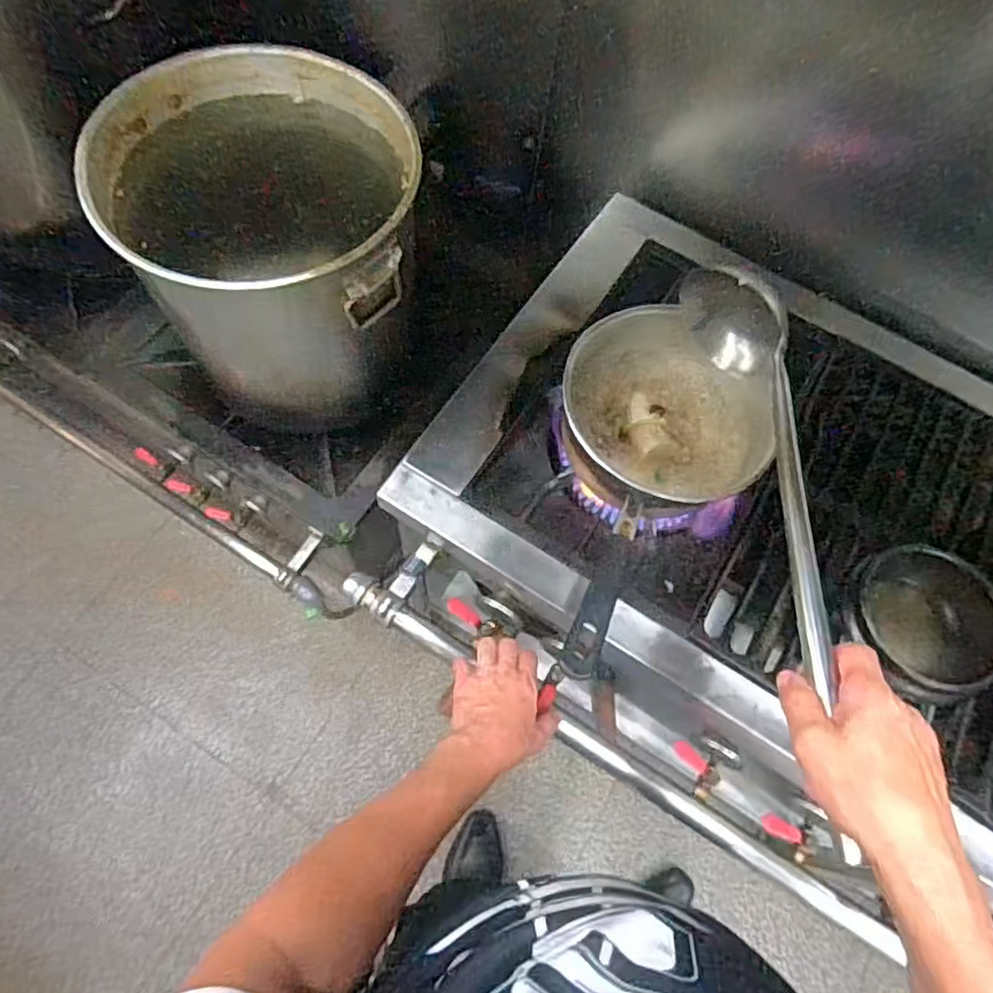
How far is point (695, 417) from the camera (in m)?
0.672
